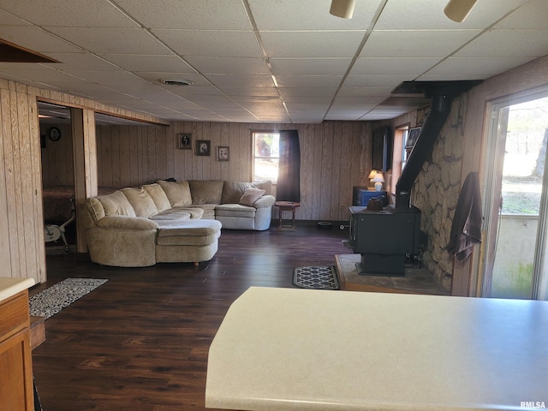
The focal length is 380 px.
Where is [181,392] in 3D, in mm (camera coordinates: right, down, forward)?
(-570, 1149, 2324)

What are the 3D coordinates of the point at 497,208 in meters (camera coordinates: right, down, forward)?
(1.86, 0.02, 3.15)

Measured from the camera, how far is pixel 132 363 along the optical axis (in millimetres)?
2633

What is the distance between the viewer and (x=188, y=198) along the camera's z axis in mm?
7609

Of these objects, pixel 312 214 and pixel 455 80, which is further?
pixel 312 214

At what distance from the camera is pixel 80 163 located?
16.4 ft

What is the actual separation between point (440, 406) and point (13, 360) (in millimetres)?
1713

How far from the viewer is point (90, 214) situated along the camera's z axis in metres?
4.77

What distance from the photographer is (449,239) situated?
12.2ft

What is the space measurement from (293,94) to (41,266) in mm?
3402

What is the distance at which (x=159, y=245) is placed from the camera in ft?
16.0

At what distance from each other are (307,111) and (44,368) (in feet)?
14.9

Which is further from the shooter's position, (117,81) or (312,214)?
(312,214)

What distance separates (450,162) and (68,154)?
7902 mm

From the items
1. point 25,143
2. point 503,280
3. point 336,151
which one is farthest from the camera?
point 336,151

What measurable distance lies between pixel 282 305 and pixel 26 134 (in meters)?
3.79

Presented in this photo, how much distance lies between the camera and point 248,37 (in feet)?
7.21

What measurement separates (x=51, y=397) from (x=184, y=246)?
2.70 m

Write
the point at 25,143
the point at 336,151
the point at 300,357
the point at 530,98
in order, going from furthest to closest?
the point at 336,151
the point at 25,143
the point at 530,98
the point at 300,357

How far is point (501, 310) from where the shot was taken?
138 cm

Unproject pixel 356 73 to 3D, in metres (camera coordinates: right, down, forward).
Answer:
(0.68, -1.08, 3.09)

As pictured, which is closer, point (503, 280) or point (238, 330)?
point (238, 330)

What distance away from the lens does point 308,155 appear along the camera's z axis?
7.91 m
